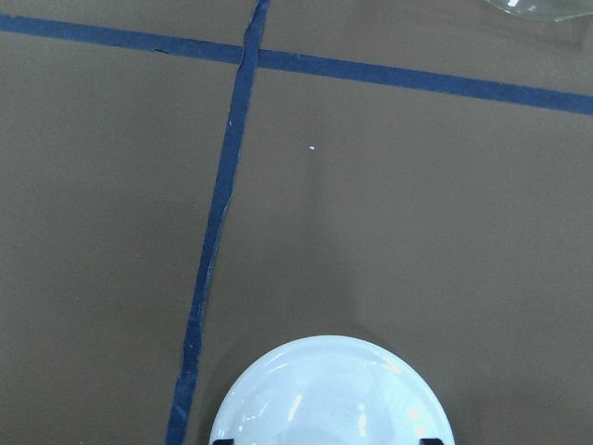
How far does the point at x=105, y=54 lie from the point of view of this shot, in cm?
approximately 22.8 cm
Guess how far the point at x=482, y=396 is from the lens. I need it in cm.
approximately 19.9 cm
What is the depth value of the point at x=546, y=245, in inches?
approximately 8.1 in
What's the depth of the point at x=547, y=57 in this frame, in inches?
approximately 8.5 in
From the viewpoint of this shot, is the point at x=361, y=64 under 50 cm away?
yep
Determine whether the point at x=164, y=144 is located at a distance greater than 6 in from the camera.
yep
